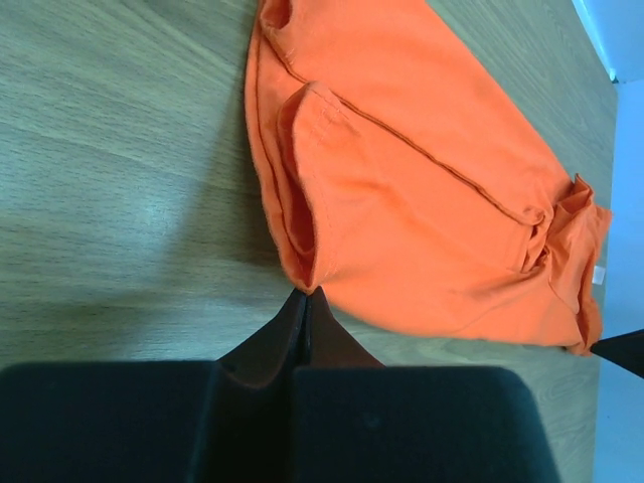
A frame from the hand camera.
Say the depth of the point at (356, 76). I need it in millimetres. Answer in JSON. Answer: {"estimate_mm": 232}
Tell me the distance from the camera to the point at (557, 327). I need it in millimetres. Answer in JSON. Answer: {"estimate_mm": 474}
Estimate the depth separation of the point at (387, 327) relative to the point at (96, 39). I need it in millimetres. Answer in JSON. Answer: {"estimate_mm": 111}
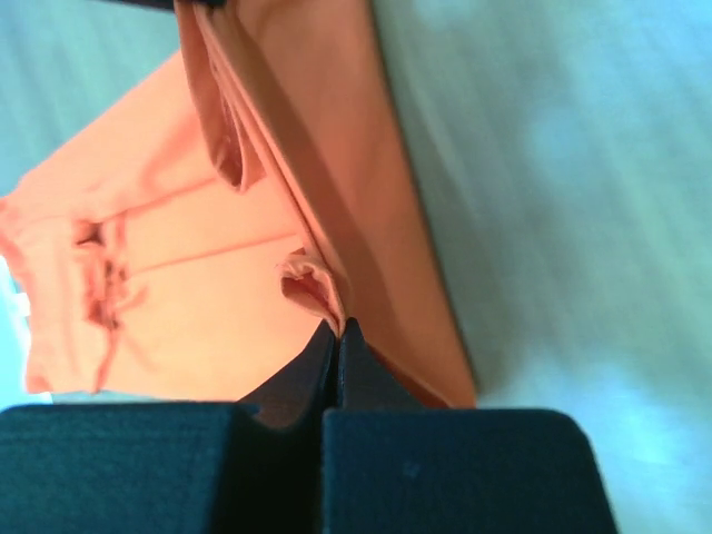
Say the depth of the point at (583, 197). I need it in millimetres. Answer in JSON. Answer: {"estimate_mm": 161}
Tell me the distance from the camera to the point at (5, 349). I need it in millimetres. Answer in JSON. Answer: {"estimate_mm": 553}
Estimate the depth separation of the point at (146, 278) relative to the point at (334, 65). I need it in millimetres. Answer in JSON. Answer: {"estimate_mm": 167}
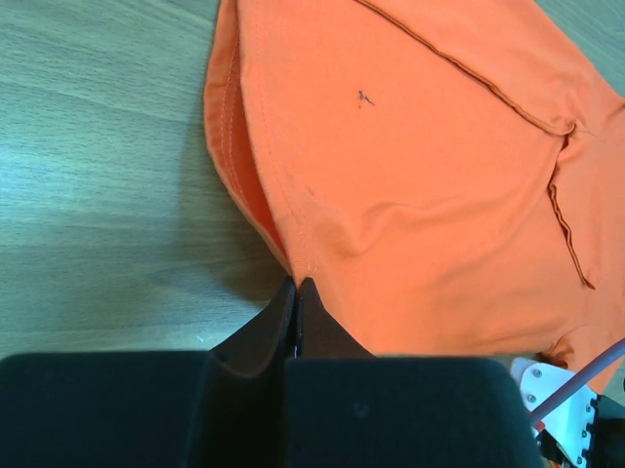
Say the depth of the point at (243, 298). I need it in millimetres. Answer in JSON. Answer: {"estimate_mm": 215}
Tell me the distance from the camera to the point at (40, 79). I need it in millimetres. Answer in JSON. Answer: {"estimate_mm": 161}
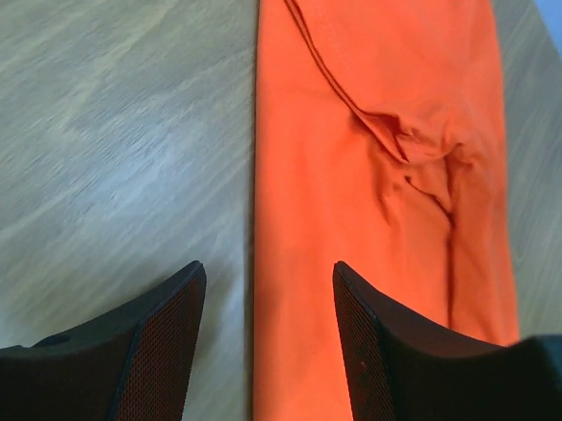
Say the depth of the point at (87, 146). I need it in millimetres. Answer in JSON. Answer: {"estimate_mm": 153}
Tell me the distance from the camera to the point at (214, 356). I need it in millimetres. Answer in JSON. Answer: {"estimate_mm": 168}
